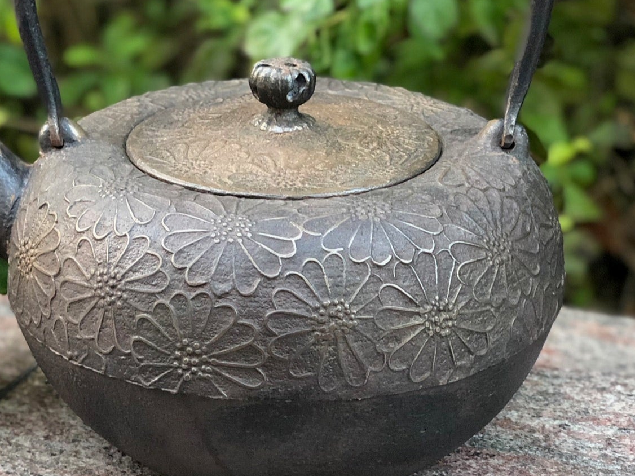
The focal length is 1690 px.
camera range to the bronze kettle lid: 53 cm
the spot at pixel (365, 340) distance from viewpoint: 49 cm
lens-to-cast iron kettle distance: 50 cm
camera range to the spot at pixel (192, 263): 50 cm
distance camera to the spot at pixel (93, 363): 52 cm
